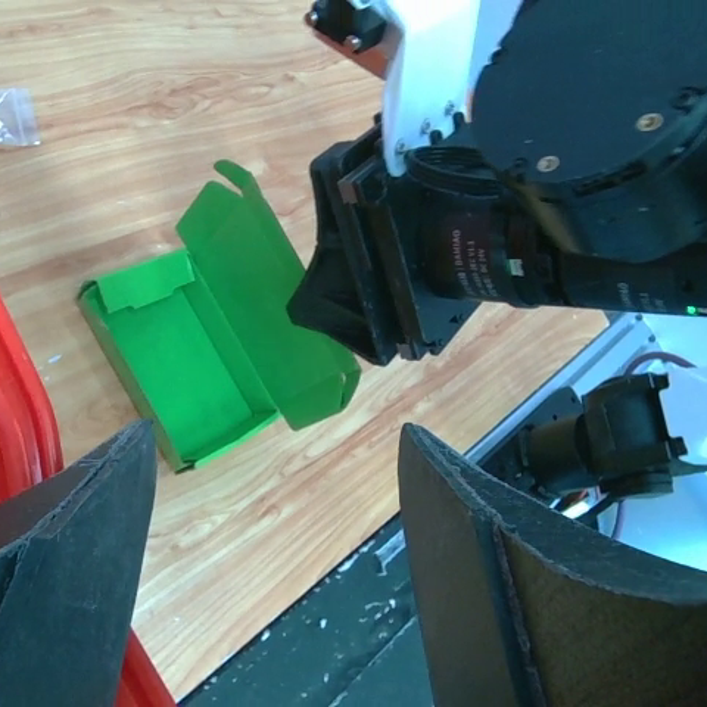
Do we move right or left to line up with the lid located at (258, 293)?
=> left
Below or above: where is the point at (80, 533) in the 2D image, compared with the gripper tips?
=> below
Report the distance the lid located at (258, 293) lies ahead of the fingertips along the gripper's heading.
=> approximately 20.0 cm
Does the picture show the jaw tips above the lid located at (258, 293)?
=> no
